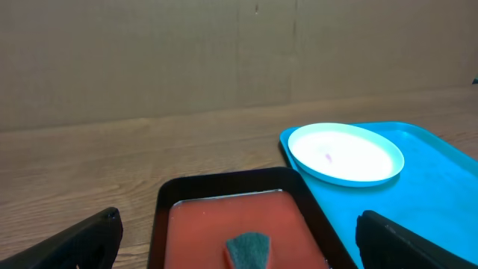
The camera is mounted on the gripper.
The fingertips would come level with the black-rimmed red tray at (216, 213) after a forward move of 0.167 meters.
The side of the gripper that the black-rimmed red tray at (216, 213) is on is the left.
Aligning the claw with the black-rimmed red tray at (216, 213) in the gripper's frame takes 0.030 meters left and 0.158 meters down.
